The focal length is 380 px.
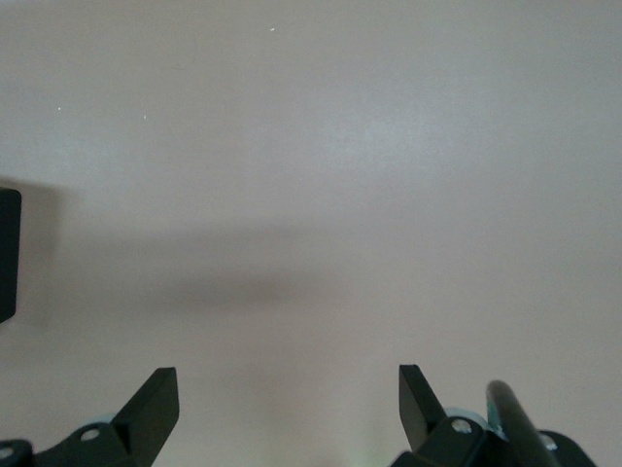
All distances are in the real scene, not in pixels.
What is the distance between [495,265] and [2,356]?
0.869m

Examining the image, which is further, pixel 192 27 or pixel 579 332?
pixel 579 332

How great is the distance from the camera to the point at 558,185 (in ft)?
1.932

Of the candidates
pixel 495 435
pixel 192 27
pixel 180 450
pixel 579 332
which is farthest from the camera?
pixel 180 450

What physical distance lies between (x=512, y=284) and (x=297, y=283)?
1.162ft

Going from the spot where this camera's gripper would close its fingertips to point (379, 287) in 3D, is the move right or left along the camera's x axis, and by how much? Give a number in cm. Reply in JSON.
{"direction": "right", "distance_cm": 12.0}

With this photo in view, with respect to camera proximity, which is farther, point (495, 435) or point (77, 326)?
point (77, 326)

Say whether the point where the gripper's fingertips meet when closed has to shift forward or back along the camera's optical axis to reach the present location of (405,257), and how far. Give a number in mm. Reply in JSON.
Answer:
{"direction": "forward", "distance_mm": 451}

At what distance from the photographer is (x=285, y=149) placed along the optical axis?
594 mm

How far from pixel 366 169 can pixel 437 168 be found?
11.2 cm

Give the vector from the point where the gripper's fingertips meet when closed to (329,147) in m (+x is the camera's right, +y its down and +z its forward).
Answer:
(0.037, -0.197, 0.428)

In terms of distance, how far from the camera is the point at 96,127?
598mm

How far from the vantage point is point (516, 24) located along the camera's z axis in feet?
1.818

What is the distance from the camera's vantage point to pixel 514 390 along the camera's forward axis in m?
0.642

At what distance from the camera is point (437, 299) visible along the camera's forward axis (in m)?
0.624

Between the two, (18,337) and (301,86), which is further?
(18,337)

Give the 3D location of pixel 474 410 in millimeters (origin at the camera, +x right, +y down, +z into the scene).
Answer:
(282, 306, 653)

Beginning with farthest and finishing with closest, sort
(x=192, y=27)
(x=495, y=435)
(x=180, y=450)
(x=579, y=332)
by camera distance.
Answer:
(x=180, y=450) → (x=579, y=332) → (x=192, y=27) → (x=495, y=435)

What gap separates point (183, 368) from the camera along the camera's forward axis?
65.7 centimetres

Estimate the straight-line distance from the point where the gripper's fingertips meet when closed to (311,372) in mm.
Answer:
519

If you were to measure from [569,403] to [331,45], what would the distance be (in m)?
0.716

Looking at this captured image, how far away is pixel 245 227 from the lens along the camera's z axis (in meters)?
0.616

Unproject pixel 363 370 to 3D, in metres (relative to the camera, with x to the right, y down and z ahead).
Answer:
(0.087, 0.233, 0.647)

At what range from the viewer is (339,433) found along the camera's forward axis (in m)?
0.668

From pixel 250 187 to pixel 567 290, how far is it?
54.6 cm

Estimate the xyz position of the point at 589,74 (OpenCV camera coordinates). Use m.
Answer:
(0.416, -0.242, 0.562)

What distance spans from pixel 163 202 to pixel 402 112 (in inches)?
16.07
